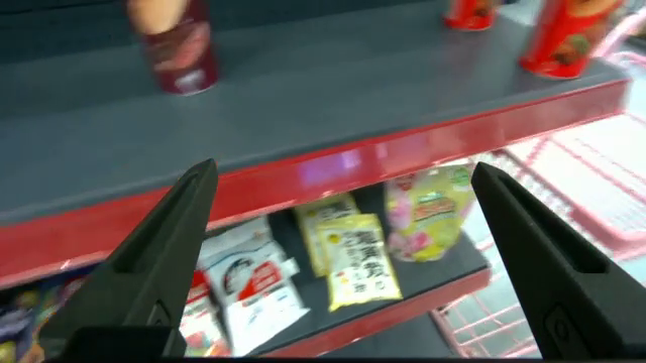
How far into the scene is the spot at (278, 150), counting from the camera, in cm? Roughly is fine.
27cm
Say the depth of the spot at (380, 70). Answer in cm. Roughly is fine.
37cm
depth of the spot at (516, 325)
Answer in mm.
1061mm
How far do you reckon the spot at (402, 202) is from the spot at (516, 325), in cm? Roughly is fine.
80cm
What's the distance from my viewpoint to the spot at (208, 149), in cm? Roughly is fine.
27cm
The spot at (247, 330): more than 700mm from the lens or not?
no
